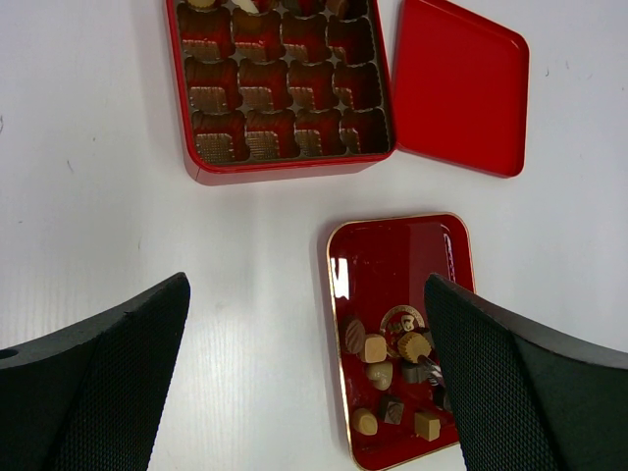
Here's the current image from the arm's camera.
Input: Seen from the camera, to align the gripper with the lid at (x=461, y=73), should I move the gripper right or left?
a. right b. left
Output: a
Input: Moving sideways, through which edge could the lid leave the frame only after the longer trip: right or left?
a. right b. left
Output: b
